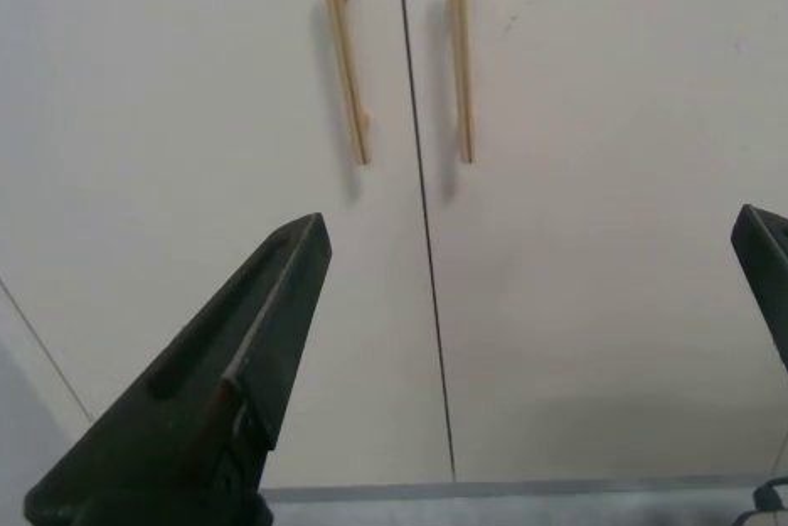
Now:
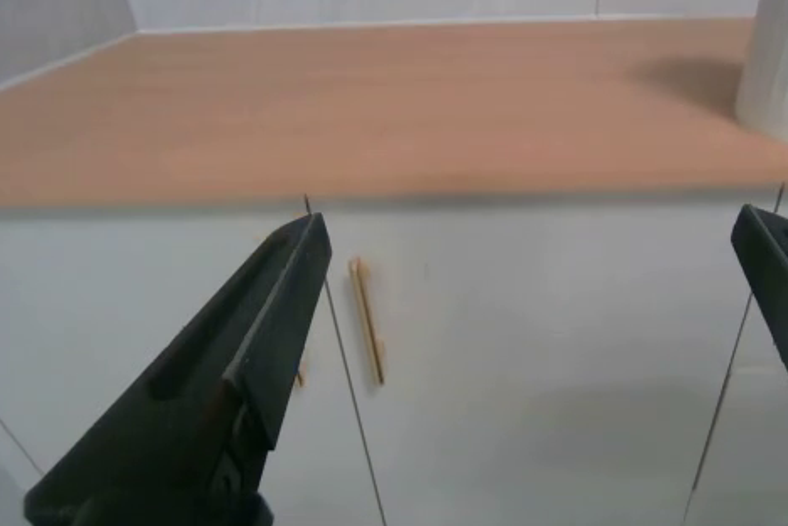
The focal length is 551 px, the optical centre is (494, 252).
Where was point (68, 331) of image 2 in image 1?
[56, 78]
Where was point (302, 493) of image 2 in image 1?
[344, 368]
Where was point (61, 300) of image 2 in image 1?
[47, 20]
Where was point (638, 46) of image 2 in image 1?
out of view
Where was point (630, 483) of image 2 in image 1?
[745, 355]
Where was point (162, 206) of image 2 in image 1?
out of view
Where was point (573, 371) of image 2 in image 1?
[707, 166]
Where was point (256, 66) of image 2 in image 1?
out of view
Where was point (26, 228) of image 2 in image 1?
out of view
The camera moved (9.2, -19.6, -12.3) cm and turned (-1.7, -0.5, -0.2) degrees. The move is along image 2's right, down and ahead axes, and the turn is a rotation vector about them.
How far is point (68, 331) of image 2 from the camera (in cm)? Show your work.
In image 1: (56, 78)
Lens distortion: small
Corrected for the turn = (56, 78) rotated by (1.7, 0.5, 0.2) degrees = (60, 60)
Parallax in y = 60 - 331 = -271 px
Pixels from centre = 60 - 252 = -192 px
Depth = (focal length * move down - pixels from centre * move ahead) / parallax = (551 * (-19.6) - (-192) * (-12.3)) / (-271) = (-10799.6 - 2361.6) / (-271) = -13161.2 / (-271) = 48.6 cm
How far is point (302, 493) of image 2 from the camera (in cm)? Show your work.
In image 1: (344, 368)
Lens distortion: small
Corrected for the turn = (344, 368) rotated by (1.7, 0.5, 0.2) degrees = (350, 350)
Parallax in y = 350 - 493 = -143 px
Pixels from centre = 350 - 252 = 98 px
Depth = (focal length * move down - pixels from centre * move ahead) / parallax = (551 * (-19.6) - 98 * (-12.3)) / (-143) = (-10799.6 - (-1205.4)) / (-143) = -9594.2 / (-143) = 67.1 cm
